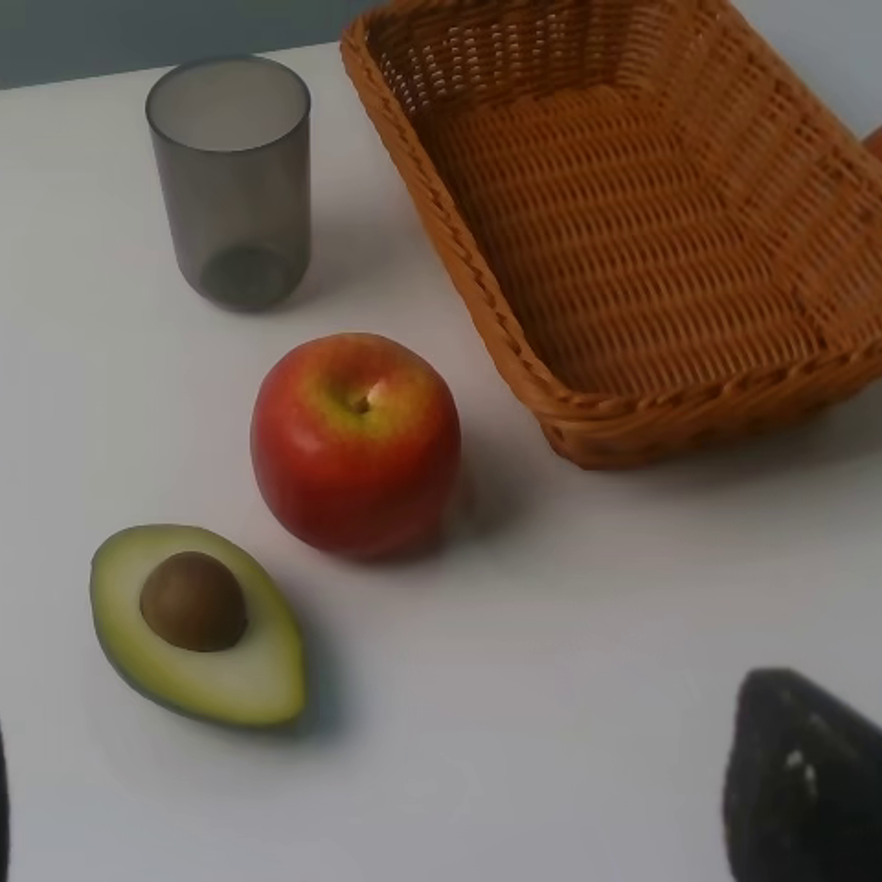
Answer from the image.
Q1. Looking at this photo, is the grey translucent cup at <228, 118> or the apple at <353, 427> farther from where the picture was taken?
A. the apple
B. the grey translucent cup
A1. B

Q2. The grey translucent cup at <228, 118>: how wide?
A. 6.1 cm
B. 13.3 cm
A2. A

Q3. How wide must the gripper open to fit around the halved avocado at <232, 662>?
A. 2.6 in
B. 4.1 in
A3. A

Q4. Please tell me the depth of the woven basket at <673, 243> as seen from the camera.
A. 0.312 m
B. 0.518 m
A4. B

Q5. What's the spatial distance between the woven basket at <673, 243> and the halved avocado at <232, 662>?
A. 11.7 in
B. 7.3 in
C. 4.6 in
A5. A

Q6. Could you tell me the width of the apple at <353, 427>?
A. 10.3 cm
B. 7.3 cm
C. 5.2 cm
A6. B

